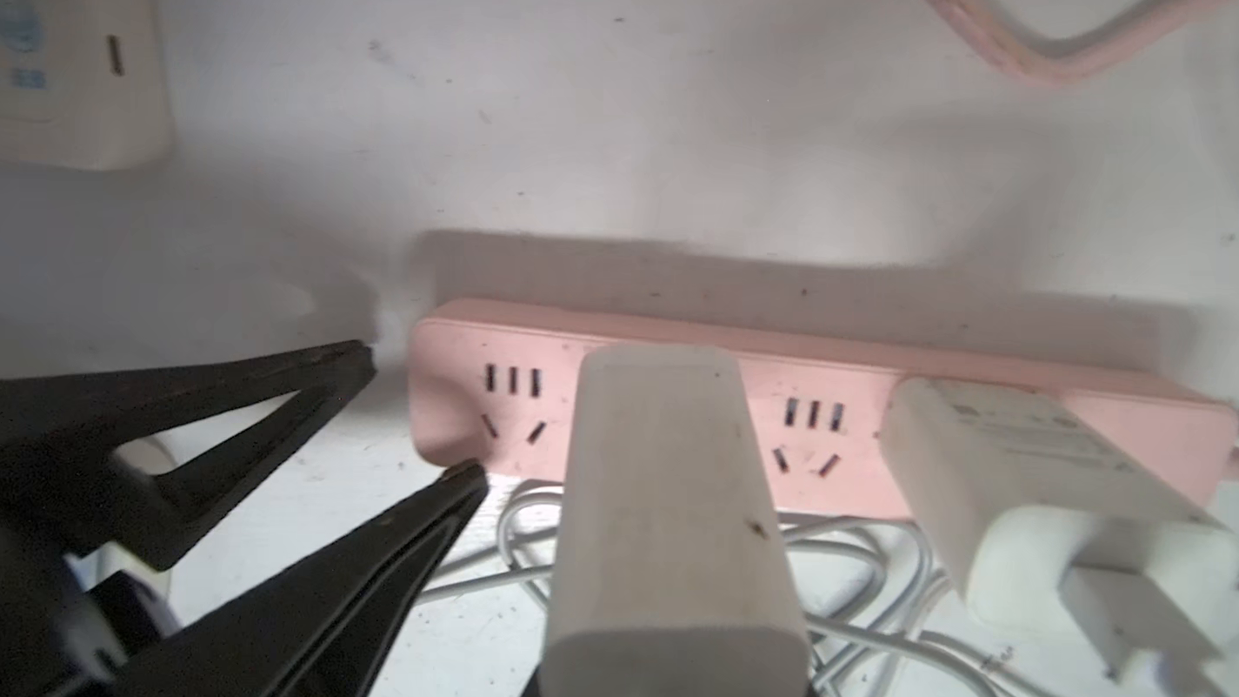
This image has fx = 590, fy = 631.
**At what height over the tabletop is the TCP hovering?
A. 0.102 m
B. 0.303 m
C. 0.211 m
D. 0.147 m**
A. 0.102 m

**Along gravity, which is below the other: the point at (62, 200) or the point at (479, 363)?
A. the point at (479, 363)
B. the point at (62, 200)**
B. the point at (62, 200)

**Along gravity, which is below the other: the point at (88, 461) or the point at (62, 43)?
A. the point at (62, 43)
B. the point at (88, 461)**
A. the point at (62, 43)

